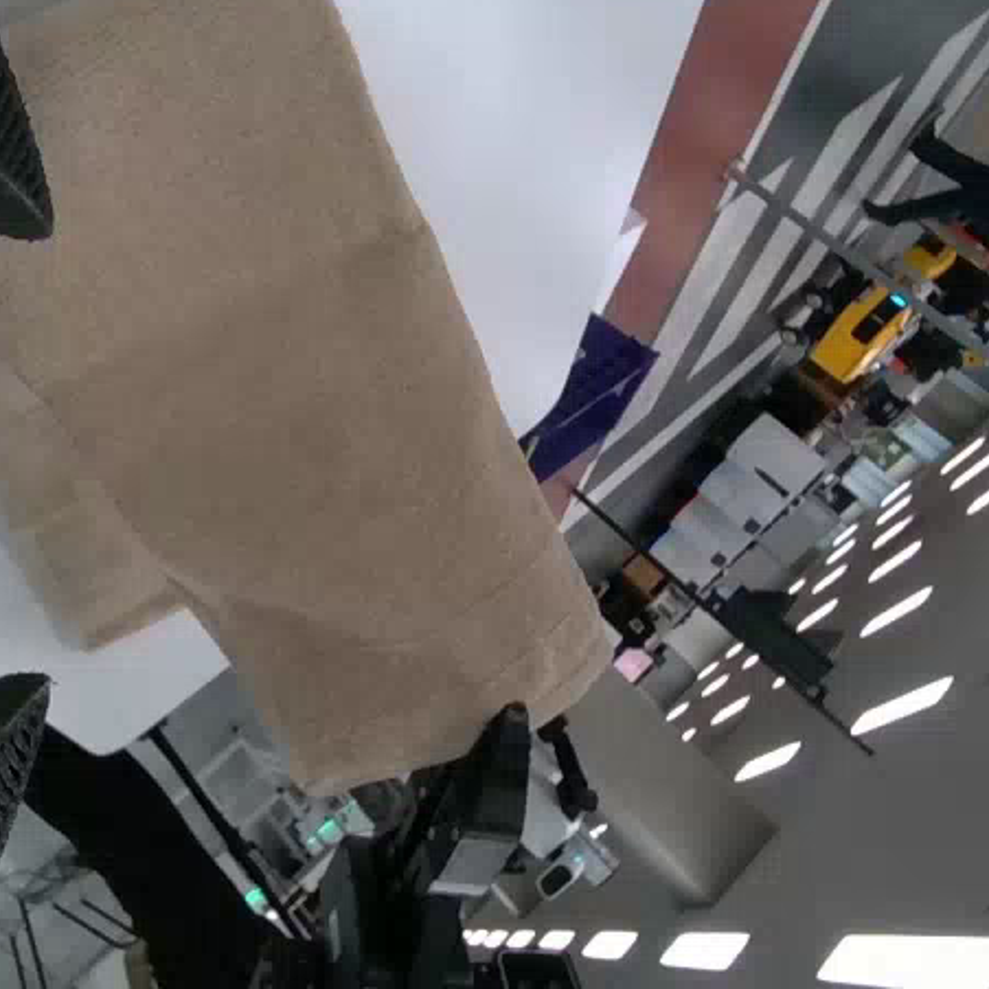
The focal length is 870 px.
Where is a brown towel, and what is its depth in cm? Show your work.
Pixel: (222, 398)
Endpoints: (26, 21), (401, 770)
Size in pixels = sqrt((401 - 26)^2 + (770 - 21)^2) = 838 px
True size: about 31.0 cm
Distance from the camera = focal length * true size / size in pixels = 870 * 31.0 / 838 = 32.2 cm
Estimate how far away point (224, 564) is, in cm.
33.6
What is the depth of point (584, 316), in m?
0.824
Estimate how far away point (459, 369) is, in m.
0.322
